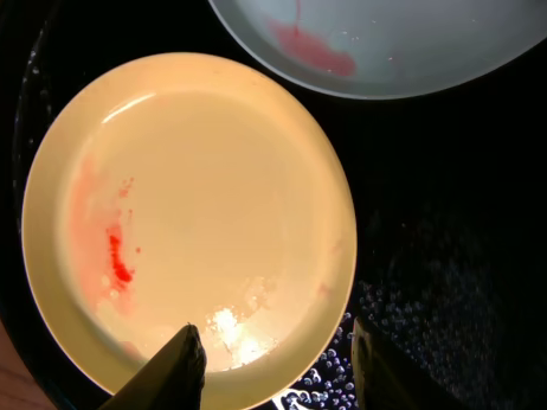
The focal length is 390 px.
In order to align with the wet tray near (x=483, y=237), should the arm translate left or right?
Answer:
right
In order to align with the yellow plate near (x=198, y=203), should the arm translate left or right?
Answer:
left
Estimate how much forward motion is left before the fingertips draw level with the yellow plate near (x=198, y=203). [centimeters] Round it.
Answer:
12
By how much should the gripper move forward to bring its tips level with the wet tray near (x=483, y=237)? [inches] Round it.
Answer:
3
